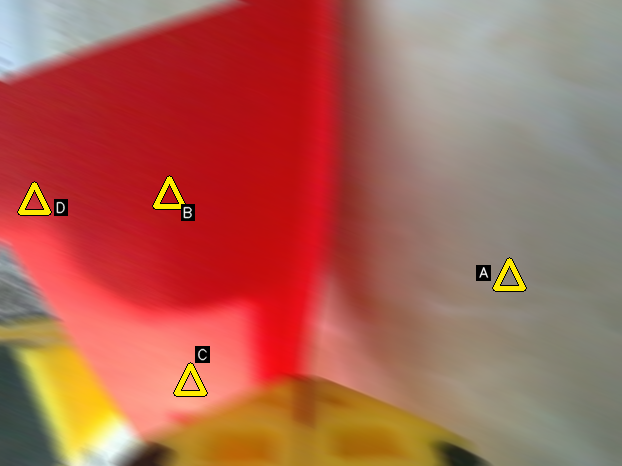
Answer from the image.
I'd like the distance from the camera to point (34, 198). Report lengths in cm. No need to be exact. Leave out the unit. 10
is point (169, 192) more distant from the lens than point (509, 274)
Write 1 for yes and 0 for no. 1
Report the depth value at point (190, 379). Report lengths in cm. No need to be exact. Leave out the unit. 12
